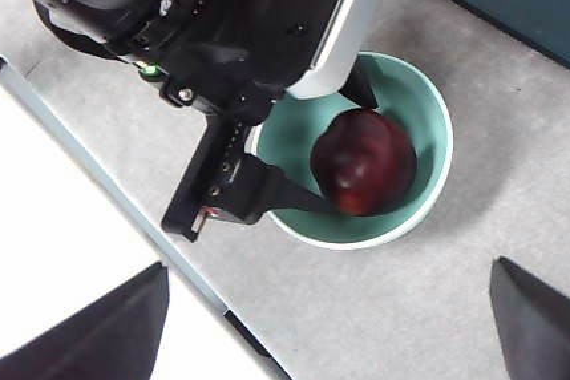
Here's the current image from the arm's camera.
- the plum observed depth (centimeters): 33
